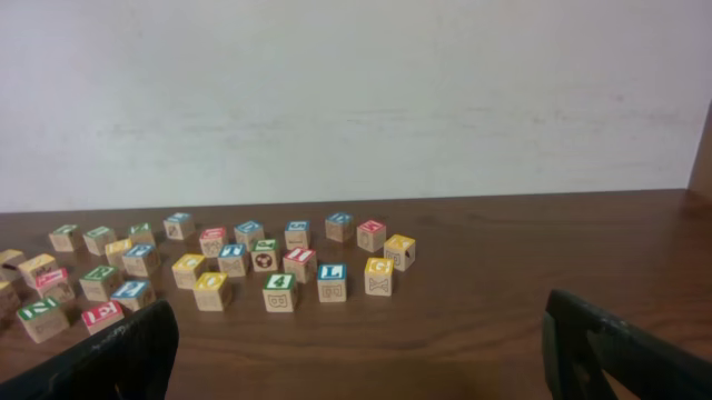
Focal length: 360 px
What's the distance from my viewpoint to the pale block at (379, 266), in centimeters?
41 centimeters

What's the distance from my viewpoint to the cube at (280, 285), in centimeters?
39 centimeters

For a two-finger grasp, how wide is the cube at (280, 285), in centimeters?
4 centimeters

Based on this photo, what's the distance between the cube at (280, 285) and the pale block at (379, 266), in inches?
4 inches

